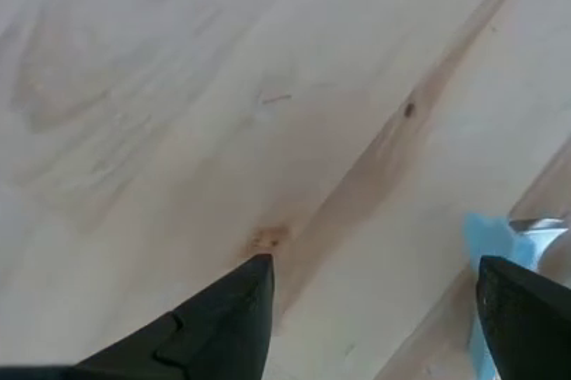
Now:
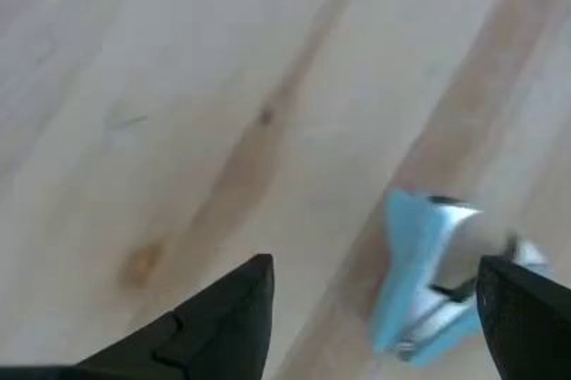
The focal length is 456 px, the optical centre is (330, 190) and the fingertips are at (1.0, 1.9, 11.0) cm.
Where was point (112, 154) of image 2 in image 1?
[255, 130]
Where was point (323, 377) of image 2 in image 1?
out of view
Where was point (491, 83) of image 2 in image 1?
out of view
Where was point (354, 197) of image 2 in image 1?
[483, 206]
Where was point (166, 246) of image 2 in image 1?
[292, 228]
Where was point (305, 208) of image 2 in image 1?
[431, 211]
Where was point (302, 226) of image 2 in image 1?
[425, 230]
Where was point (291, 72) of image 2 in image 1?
[441, 67]
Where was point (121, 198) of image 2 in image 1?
[255, 175]
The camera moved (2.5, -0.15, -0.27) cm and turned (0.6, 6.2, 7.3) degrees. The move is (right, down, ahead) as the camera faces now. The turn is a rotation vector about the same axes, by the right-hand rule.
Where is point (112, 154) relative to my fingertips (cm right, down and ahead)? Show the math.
In image 1: (255, 130)
Lens distortion: small
With the camera's turn undone = (255, 130) rotated by (-0.6, -6.2, -7.3) degrees = (196, 147)
Parallax in x = 196 - 112 = 84 px
Pixels from centre = 196 - 330 = -134 px
Depth = (focal length * move right - pixels from centre * move ahead) / parallax = (456 * 2.5 - (-134) * (-0.27)) / 84 = (1140 - 36.18) / 84 = 1103.82 / 84 = 13.1 cm
Right of the camera = (x - centre x) * depth / focal length = (112 - 330) * 13.1 / 456 = -6.3 cm
Down from the camera = (y - centre y) * depth / focal length = (154 - 190) * 13.1 / 456 = -1.0 cm
Offset = (right, down, depth) - fingertips = (-6.3, -1.0, 13.1) - (1.0, 1.9, 11.0) = (-7.3, -2.9, 2.1) cm
Is that point where the fingertips would close? no
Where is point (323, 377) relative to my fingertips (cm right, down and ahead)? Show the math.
In image 1: out of view, so can't triangulate
Estimated depth: about 15.4 cm
Right of the camera = (x - centre x) * depth / focal length = (323 - 330) * 15.4 / 456 = -0.2 cm
Down from the camera = (y - centre y) * depth / focal length = (377 - 190) * 15.4 / 456 = 6.3 cm
Offset = (right, down, depth) - fingertips = (-0.2, 6.3, 15.4) - (1.0, 1.9, 11.0) = (-1.2, 4.4, 4.4) cm
Is that point where the fingertips would close? no
